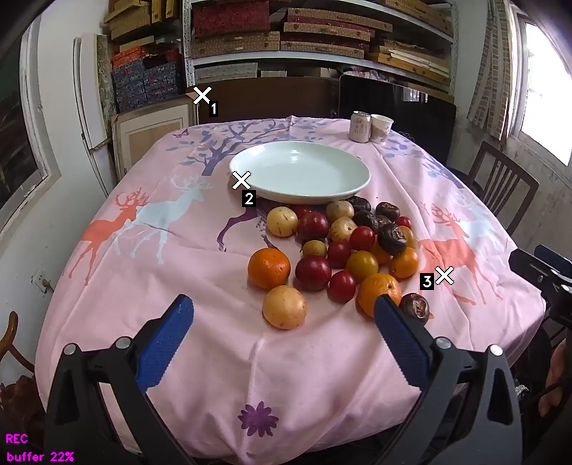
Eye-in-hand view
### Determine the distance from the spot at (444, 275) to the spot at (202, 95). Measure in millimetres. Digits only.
1423

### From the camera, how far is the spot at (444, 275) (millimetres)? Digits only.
238

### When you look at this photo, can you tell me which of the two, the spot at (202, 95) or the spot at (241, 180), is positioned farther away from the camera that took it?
spot at (202, 95)

